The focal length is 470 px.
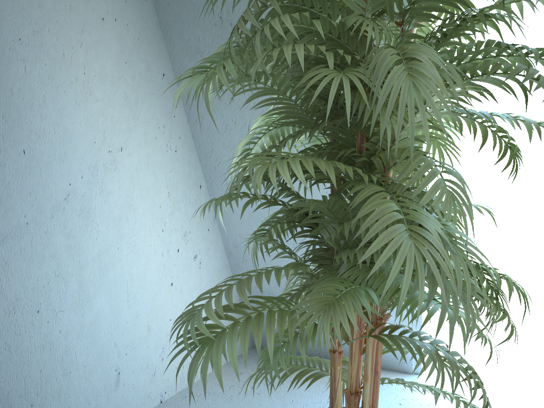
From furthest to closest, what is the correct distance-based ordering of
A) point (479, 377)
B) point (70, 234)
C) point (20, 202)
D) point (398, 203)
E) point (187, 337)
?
point (70, 234)
point (20, 202)
point (479, 377)
point (187, 337)
point (398, 203)

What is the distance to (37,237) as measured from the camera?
1.53 metres

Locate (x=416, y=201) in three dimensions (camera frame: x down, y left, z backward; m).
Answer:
(0.00, -0.26, -0.84)

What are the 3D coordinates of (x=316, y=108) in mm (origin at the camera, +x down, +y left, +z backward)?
(-230, -107, -1134)

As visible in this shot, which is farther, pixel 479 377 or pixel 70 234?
pixel 70 234

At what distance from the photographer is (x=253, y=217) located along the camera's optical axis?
257 centimetres

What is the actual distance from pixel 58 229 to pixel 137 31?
89cm

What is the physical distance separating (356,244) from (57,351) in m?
1.17

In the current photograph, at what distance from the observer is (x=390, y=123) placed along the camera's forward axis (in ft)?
3.30

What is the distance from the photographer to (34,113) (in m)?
1.49

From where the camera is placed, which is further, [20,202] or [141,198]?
[141,198]

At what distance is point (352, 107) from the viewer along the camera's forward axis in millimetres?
1095

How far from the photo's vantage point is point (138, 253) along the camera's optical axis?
6.66 ft

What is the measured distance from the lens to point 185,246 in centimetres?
238

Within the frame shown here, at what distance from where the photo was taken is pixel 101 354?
72.4 inches

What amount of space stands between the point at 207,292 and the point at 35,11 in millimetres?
1142

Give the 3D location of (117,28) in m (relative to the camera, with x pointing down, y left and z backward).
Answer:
(-0.68, 0.60, -1.84)

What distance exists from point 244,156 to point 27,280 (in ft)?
2.81

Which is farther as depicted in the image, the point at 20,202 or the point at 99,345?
the point at 99,345

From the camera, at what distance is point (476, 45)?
1.04 m

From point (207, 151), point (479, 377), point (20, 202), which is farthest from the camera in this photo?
point (207, 151)

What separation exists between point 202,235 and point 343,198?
1544mm

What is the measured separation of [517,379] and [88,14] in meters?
2.95
